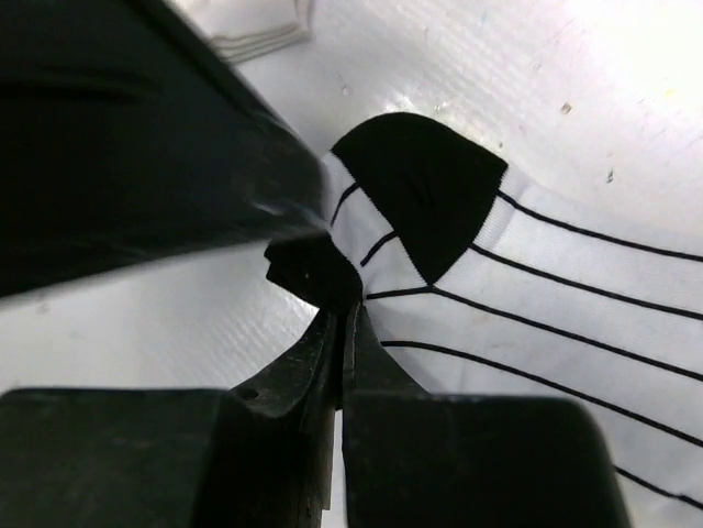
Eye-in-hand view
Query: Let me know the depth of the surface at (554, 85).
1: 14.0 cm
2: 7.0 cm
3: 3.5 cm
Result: 1
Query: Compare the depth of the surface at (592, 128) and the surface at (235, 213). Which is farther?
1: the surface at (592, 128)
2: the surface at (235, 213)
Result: 1
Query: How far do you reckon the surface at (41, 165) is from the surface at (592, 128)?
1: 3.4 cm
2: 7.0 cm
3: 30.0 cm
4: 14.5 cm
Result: 4
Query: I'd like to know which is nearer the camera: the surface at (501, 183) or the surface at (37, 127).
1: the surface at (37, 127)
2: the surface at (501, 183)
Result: 1
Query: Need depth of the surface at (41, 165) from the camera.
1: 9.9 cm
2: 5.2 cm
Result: 2
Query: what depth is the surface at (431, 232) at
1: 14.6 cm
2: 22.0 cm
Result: 1
